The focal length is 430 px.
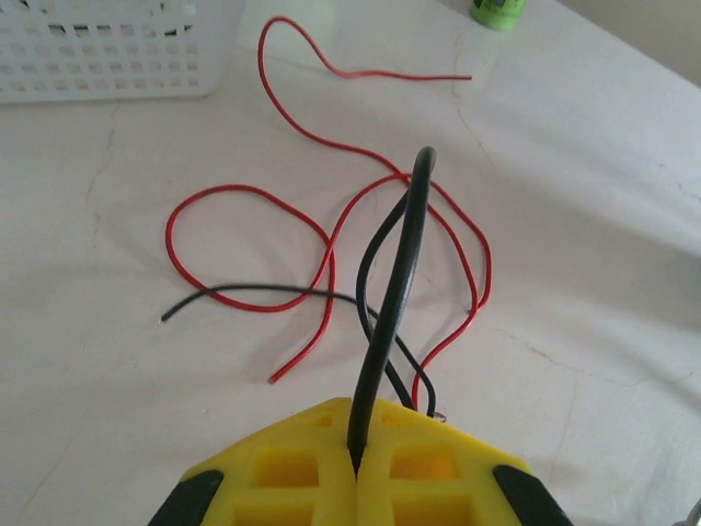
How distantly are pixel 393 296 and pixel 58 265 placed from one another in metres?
0.213

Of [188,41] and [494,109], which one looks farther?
[494,109]

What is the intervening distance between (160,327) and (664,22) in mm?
634

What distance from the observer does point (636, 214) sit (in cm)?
33.1

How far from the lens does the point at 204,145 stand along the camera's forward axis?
272 mm

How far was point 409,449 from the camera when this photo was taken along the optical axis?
0.072m

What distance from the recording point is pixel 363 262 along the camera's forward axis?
0.816 ft

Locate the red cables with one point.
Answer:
(250, 187)

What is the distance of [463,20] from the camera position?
0.431m

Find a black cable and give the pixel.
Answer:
[400, 274]

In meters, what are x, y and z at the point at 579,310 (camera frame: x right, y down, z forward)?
(0.144, 0.030, 0.269)

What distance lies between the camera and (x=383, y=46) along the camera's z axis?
37.4 cm

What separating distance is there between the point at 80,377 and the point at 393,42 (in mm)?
350

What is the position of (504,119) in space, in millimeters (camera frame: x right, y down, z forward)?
(127, -118, 357)

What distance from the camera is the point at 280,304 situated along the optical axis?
0.228 meters

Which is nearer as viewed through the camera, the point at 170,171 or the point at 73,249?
the point at 73,249

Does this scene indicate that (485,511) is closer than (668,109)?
Yes

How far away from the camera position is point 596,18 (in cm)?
54.4

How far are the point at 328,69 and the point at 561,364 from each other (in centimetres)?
26.9
